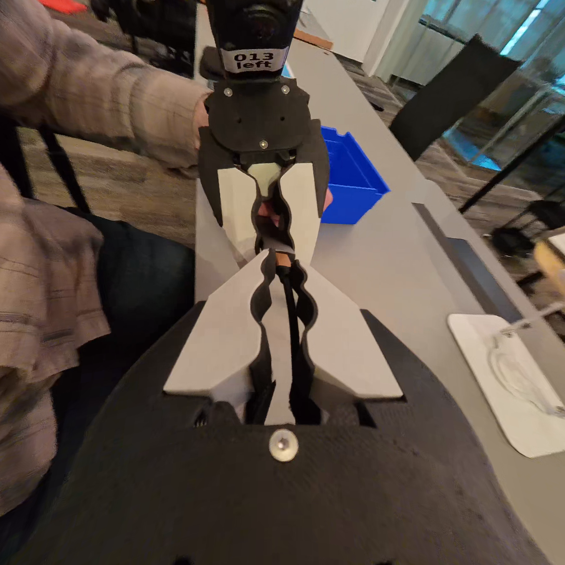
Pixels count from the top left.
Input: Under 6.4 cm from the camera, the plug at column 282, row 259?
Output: nope
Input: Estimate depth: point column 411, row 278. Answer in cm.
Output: 49.3 cm.
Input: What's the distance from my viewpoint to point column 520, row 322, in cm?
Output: Looks like 41.5 cm.
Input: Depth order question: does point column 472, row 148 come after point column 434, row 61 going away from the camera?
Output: nope
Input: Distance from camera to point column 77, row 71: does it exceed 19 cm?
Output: yep
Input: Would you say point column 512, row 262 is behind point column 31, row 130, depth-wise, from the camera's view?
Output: yep
